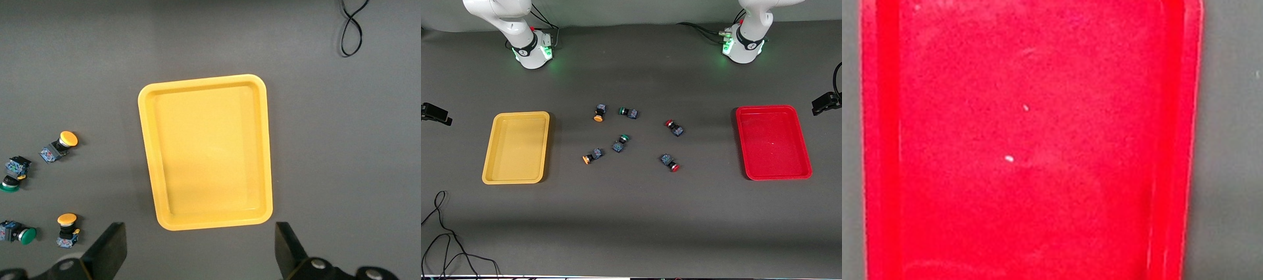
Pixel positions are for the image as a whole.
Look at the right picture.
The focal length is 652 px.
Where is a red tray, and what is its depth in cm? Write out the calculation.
Position in the image: (1025, 154)
Opposite edges: (864, 156), (1190, 164)
Size in pixels = sqrt((1190 - 864)^2 + (164 - 156)^2) = 326 px
Real size: about 27.0 cm
Depth = focal length * real size / size in pixels = 652 * 27.0 / 326 = 54.0 cm
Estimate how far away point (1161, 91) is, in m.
0.53
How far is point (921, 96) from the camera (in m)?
0.55
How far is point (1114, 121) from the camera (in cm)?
53.9
